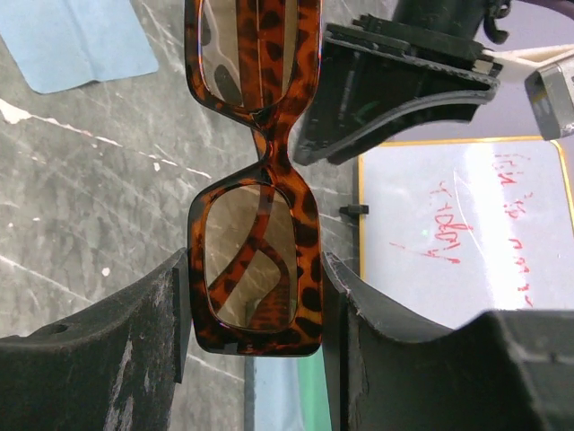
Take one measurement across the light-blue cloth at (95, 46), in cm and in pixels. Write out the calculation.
Real size ≈ 12.9 cm
Opposite edges: (7, 46), (150, 46)
Apparent size = 150 - 7 = 143 px
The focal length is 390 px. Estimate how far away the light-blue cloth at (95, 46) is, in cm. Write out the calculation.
Distance = focal length × real size / apparent size = 390 × 12.9 / 143 = 35.2 cm
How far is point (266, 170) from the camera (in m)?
0.128
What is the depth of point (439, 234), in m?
0.537
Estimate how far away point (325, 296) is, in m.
0.123
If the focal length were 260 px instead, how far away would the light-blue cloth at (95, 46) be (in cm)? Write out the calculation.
Distance = focal length × real size / apparent size = 260 × 12.9 / 143 = 23.5 cm
